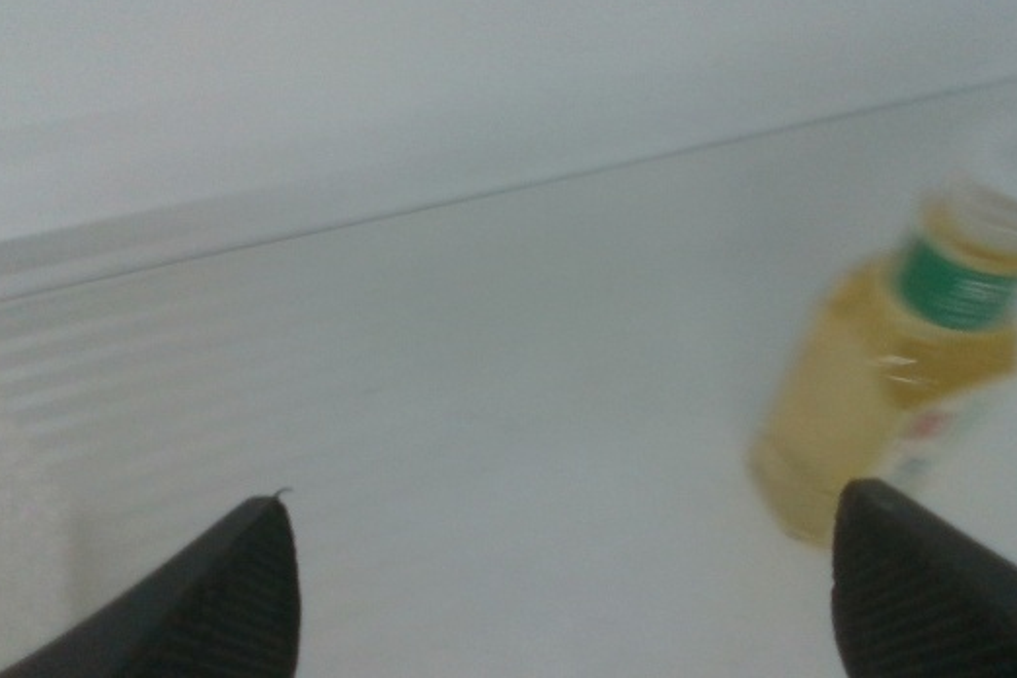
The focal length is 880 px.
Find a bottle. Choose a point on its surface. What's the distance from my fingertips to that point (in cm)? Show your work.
Where the fingertips would meet: pixel (573, 543), depth ~ 11.9 cm
Bottle: pixel (914, 339), depth ~ 29.2 cm
Forward = object depth - fingertip depth = 29.2 - 11.9 = 17.3 cm
Right of the fingertips ~ 11.8 cm
Down from the fingertips ~ -2.6 cm
Distance = sqrt(forward**2 + right**2 + down**2) = sqrt(17.3**2 + 11.8**2 + (-2.6)**2) = 21.1 cm
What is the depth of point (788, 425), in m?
0.36
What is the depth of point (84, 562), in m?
0.39
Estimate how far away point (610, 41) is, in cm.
46.1
